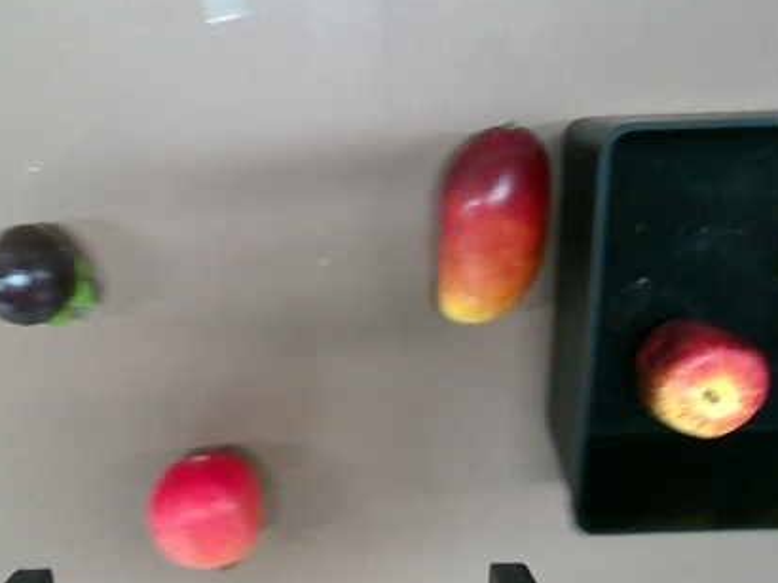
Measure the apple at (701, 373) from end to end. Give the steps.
Actual size ~ 6.5 cm
Opposite edges: (675, 427), (724, 330)
Apparent size = sqrt((724 - 675)**2 + (427 - 330)**2) = 109 px
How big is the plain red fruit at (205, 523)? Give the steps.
Actual size ~ 7.6 cm
Opposite edges: (205, 452), (205, 568)
Apparent size = 568 - 452 = 116 px
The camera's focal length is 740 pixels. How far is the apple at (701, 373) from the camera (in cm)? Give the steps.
Distance = focal length * actual size / apparent size = 740 * 6.5 / 109 = 44.1 cm
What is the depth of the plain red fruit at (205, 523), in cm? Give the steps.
Distance = focal length * actual size / apparent size = 740 * 7.6 / 116 = 48.5 cm
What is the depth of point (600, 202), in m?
0.37
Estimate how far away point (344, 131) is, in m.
0.45
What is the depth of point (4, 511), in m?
0.56
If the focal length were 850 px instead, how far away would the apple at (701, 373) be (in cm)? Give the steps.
Distance = focal length * actual size / apparent size = 850 * 6.5 / 109 = 50.7 cm
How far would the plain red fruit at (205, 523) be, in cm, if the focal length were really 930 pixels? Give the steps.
Distance = focal length * actual size / apparent size = 930 * 7.6 / 116 = 60.9 cm
